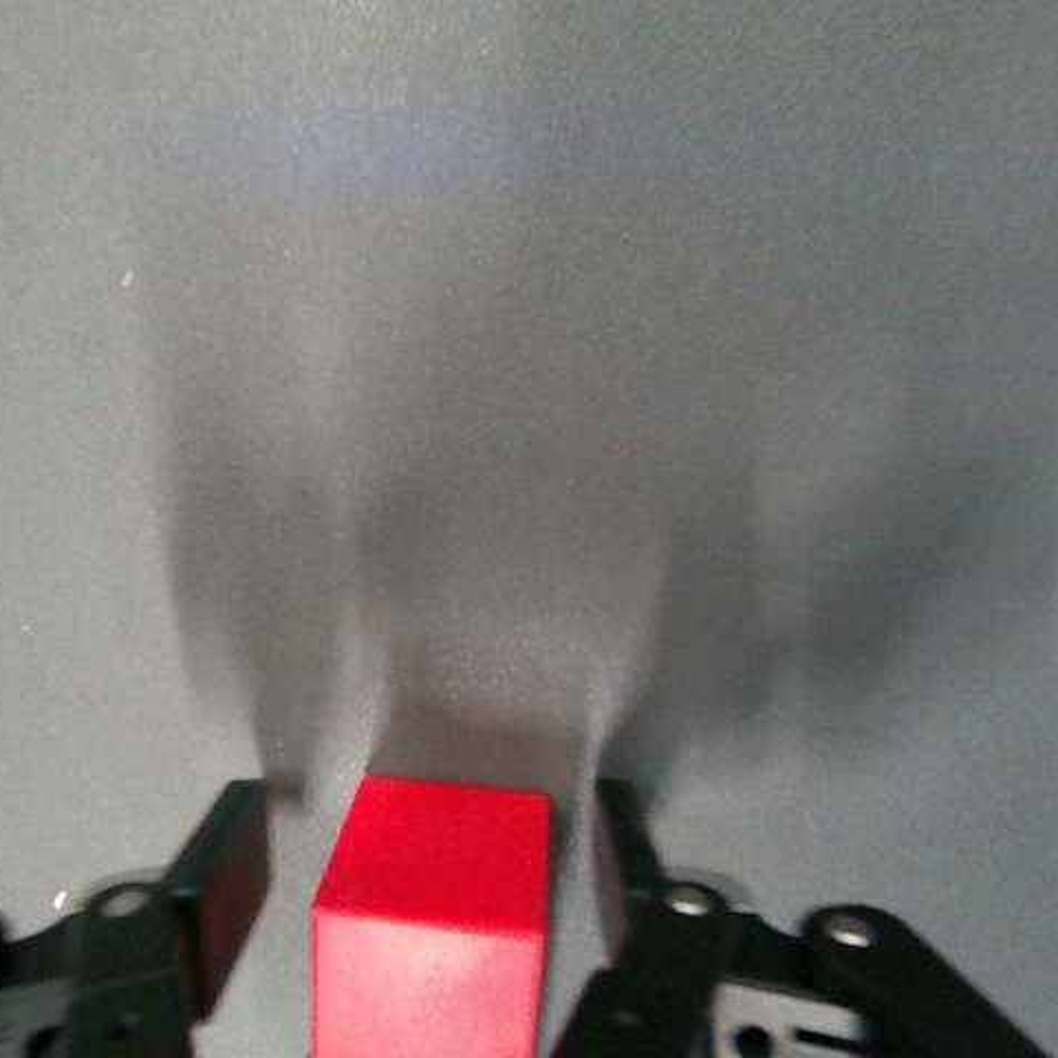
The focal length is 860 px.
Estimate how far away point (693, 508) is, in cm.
13.8
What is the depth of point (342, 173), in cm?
12.9
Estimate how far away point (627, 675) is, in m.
0.147
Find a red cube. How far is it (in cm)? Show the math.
Position in the image: (433, 891)
Edge pixels: (313, 917), (545, 922)
Apparent span = √((545 − 313)² + (922 − 917)²) = 232 px
Physical span ≈ 3.5 cm
Depth = focal length × physical span / apparent span = 860 × 3.5 / 232 = 13.0 cm
